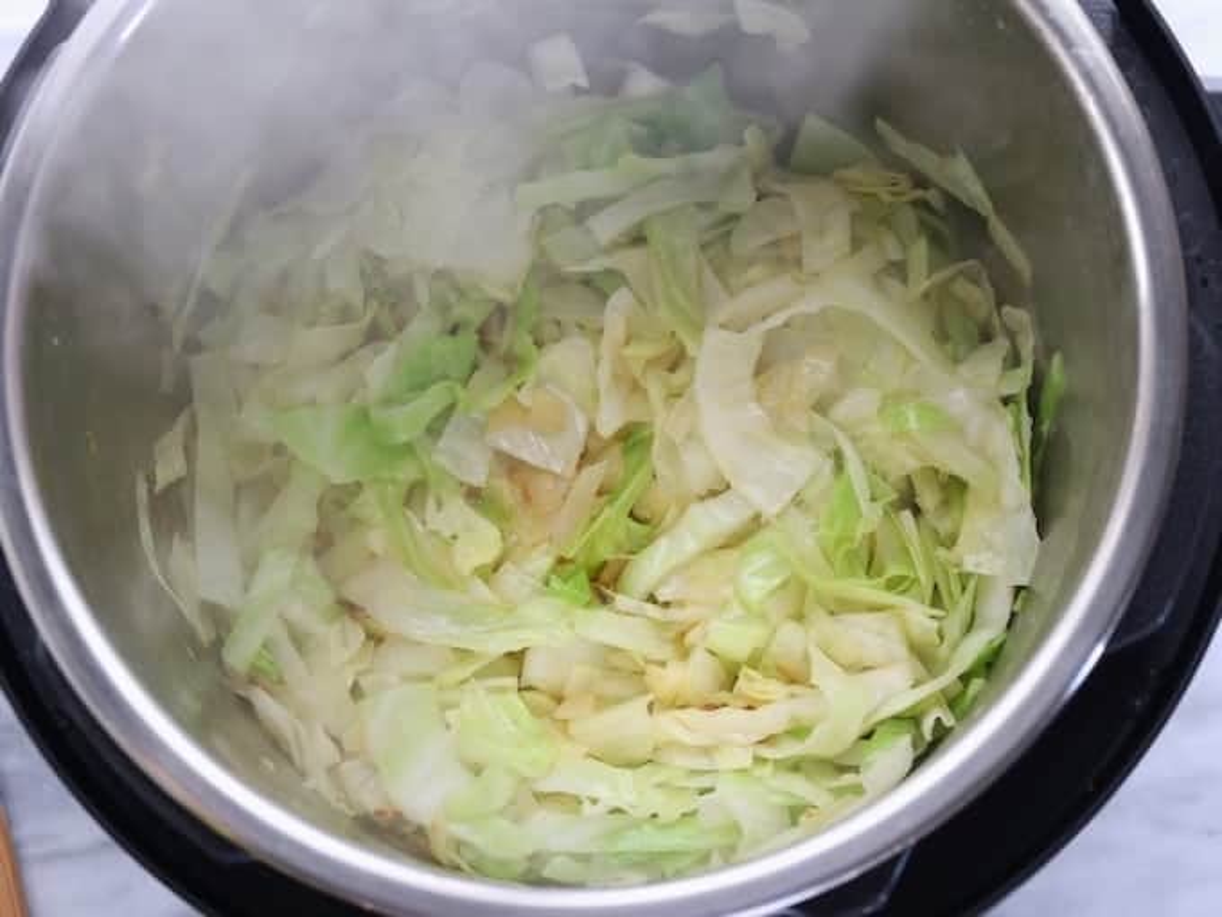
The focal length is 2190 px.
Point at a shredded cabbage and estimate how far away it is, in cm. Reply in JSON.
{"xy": [604, 468], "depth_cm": 51.4}
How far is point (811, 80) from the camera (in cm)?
51.2
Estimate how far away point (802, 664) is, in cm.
48.9
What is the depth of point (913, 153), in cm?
50.9
